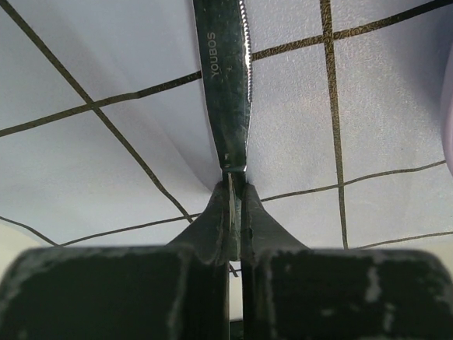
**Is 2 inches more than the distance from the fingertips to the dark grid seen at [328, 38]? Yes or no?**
No.

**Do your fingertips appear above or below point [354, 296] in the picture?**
Above.

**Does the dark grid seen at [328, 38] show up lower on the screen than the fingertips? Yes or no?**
No.

